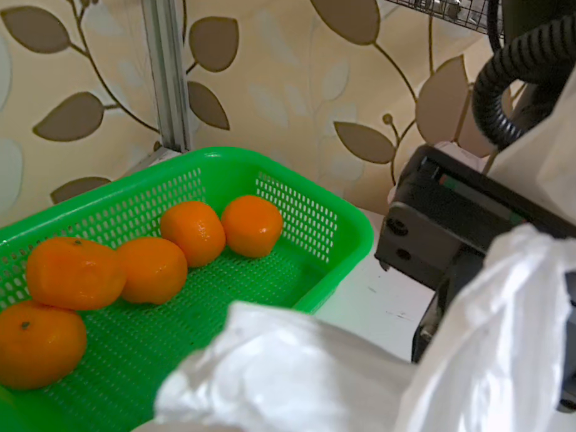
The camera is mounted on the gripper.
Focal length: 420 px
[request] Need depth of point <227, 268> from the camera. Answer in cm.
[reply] 57.6 cm
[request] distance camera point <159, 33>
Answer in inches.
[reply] 29.2 in
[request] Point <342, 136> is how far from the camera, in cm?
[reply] 73.3 cm
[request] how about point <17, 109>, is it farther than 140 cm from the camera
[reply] No
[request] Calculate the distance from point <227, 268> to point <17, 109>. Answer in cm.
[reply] 26.8 cm
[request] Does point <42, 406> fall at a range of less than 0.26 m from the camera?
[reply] No
